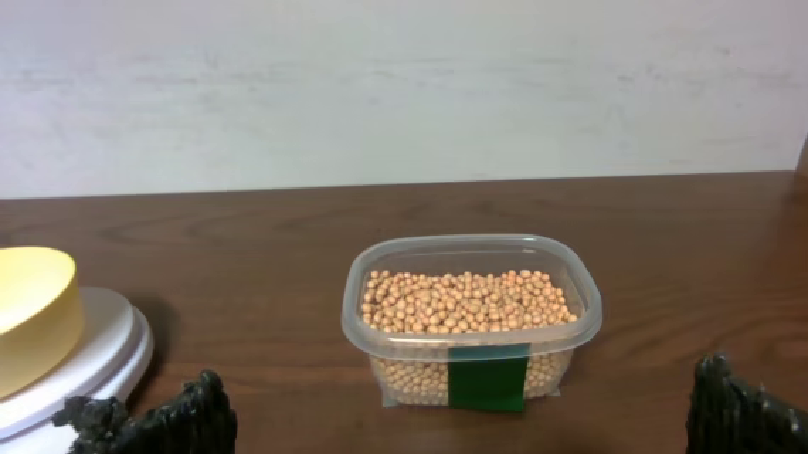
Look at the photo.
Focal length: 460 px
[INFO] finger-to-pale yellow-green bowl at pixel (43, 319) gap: 0.282 m
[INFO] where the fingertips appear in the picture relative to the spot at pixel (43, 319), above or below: below
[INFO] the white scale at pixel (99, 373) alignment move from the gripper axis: left by 0.217 m and down by 0.114 m
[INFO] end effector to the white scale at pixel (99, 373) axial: 0.152 m
